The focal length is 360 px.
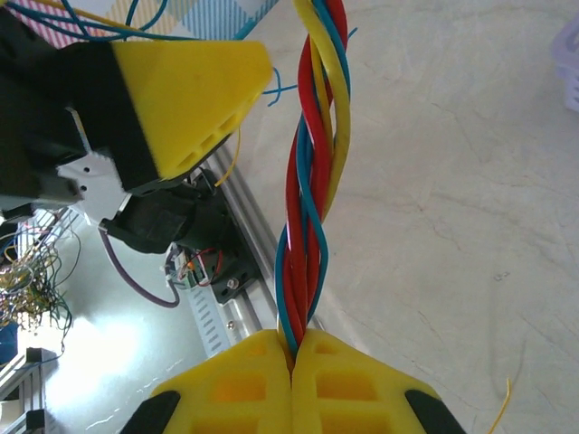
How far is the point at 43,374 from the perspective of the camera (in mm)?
640

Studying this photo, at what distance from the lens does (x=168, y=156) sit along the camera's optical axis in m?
0.138

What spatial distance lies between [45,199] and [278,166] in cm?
36.2

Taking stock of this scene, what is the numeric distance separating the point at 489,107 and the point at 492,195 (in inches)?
3.48

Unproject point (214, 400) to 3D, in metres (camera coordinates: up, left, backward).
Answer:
(-0.034, 0.013, -0.065)

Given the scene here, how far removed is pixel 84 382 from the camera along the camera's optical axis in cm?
56.5

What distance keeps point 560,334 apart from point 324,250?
10.80 inches

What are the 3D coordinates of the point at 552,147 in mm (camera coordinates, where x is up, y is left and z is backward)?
(59, -224, -295)

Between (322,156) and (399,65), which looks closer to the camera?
(322,156)

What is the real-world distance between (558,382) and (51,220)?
929 mm

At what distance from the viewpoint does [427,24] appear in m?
0.395

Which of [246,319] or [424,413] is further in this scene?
[246,319]

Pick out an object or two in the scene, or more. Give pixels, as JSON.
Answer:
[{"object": "cables", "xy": [309, 181]}]

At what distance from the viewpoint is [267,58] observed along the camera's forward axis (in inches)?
5.48

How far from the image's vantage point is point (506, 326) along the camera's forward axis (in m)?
0.278

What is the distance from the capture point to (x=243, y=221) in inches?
18.42

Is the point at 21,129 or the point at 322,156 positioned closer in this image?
the point at 322,156

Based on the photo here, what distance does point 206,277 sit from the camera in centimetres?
47.1
